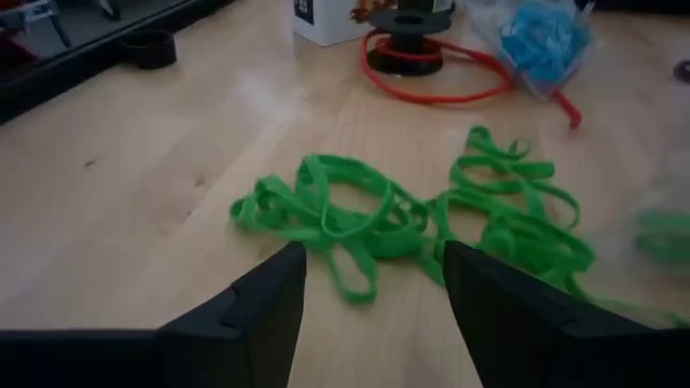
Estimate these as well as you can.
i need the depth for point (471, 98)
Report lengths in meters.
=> 0.245 m
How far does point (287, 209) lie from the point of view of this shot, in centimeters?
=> 16.5 cm
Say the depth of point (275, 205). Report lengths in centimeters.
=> 16.8 cm
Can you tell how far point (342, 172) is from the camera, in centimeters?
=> 18.5 cm
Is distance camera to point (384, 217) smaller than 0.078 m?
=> no
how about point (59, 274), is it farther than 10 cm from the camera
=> yes
